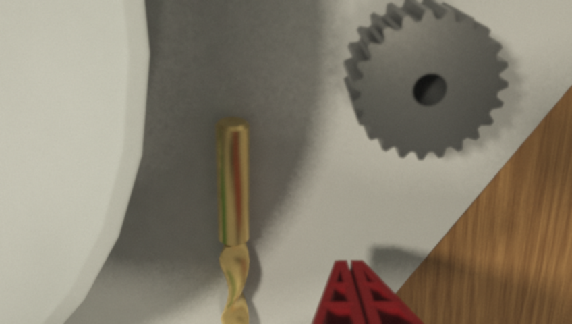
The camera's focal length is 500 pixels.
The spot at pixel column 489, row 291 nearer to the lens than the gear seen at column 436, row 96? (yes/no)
no
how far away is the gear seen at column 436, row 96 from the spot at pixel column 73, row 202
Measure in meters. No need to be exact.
0.08m
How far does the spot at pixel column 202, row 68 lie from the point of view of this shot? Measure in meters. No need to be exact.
0.12m
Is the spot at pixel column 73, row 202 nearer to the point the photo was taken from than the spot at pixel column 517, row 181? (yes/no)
yes
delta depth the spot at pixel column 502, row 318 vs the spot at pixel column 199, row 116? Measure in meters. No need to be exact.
0.03m
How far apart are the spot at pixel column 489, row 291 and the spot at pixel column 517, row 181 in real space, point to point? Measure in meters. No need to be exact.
0.04m
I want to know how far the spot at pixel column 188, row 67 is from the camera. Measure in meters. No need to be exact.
0.12m
